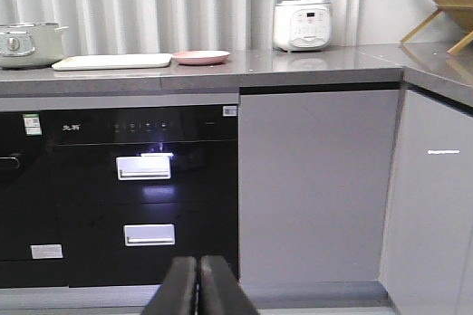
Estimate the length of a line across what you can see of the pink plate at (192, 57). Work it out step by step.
Real size ≈ 18.4 cm
Edge pixels: (172, 57), (226, 57)
Size in the image = 226 - 172 = 54 px
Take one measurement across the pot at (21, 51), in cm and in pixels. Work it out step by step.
Real size ≈ 13.9 cm
Edge pixels: (21, 23), (21, 67)
Size in the image = 67 - 23 = 44 px
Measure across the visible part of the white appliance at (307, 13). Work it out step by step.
Real size ≈ 19.3 cm
Edge pixels: (275, 13), (330, 13)
Size in the image = 330 - 275 = 55 px
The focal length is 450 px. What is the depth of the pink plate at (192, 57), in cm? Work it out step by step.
Distance from the camera = focal length × real size / size in the image = 450 × 18.4 / 54 = 153.3 cm
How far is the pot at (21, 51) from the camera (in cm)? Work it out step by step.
Distance from the camera = focal length × real size / size in the image = 450 × 13.9 / 44 = 142.2 cm
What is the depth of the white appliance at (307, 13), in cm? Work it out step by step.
Distance from the camera = focal length × real size / size in the image = 450 × 19.3 / 55 = 157.9 cm
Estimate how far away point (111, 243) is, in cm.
147.9
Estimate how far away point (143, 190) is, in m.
1.409
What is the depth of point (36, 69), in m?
1.457
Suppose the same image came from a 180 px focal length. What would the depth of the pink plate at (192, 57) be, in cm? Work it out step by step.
Distance from the camera = focal length × real size / size in the image = 180 × 18.4 / 54 = 61.3 cm
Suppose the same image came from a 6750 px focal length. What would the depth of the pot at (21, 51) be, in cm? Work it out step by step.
Distance from the camera = focal length × real size / size in the image = 6750 × 13.9 / 44 = 2132.4 cm
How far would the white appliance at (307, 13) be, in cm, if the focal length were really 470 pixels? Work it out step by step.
Distance from the camera = focal length × real size / size in the image = 470 × 19.3 / 55 = 164.9 cm
